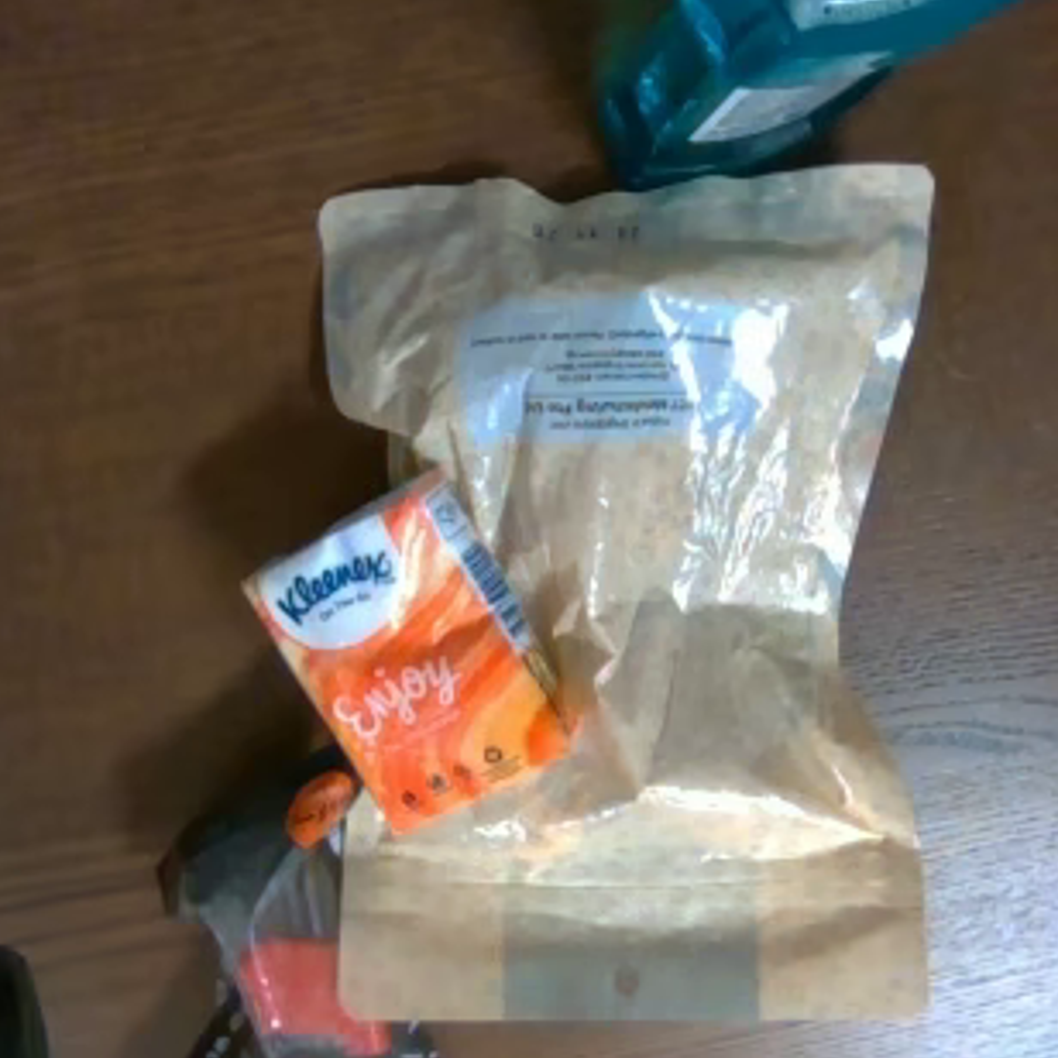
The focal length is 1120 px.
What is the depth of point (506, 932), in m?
0.30
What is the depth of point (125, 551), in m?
0.29
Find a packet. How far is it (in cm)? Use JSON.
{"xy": [389, 609], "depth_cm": 26.1}
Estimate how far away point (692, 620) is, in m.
0.29
